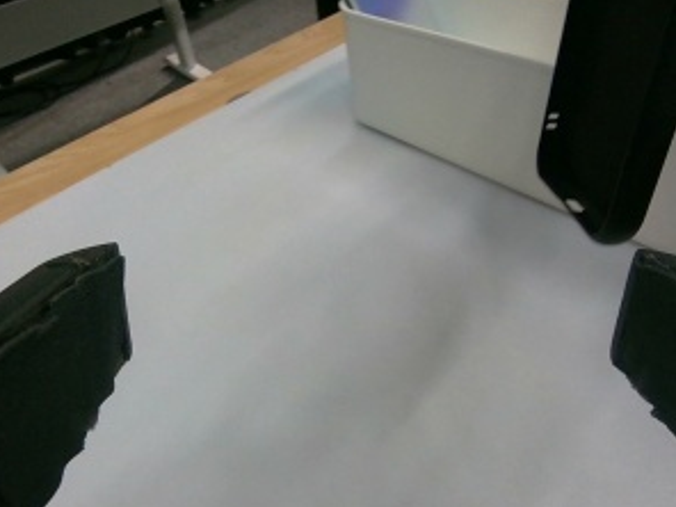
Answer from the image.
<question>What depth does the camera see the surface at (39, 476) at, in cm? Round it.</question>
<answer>6cm</answer>
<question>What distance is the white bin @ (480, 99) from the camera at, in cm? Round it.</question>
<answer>31cm</answer>
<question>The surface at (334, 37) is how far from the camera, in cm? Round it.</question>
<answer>57cm</answer>
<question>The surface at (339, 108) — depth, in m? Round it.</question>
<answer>0.43m</answer>
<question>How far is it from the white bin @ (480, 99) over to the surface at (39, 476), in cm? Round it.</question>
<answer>30cm</answer>
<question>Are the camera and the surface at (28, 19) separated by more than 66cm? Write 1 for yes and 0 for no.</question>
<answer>1</answer>
